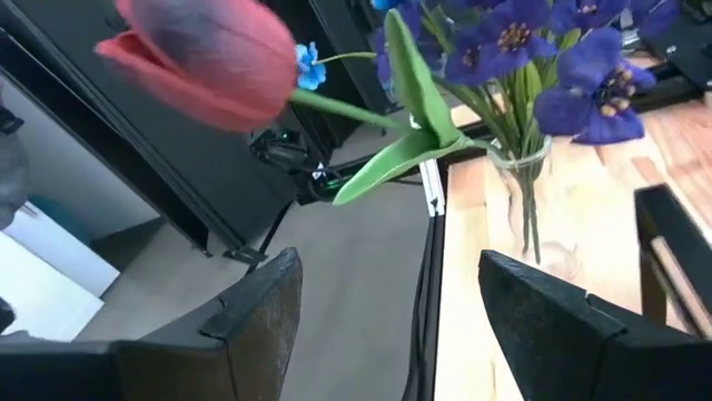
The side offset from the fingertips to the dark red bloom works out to 5.6 cm left.
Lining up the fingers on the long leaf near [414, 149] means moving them 1.6 cm right and 1.4 cm up.
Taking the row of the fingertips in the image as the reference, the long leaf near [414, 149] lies above it.
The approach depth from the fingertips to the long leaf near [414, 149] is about 9.1 cm.
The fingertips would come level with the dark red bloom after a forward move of 1.5 cm.
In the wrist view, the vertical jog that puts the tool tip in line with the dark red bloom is 6.0 cm up.
